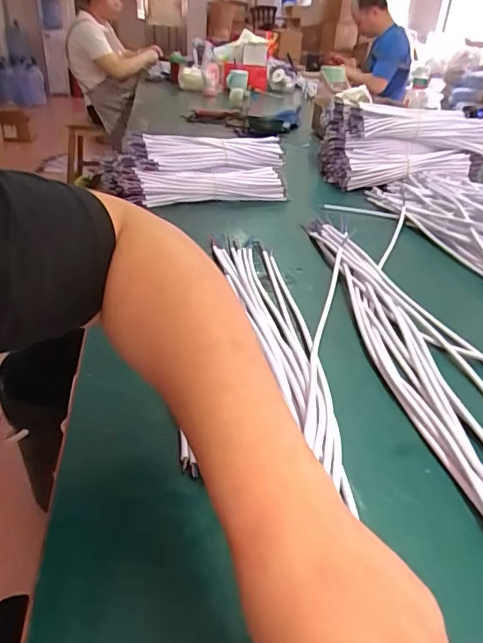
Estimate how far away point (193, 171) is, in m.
0.878
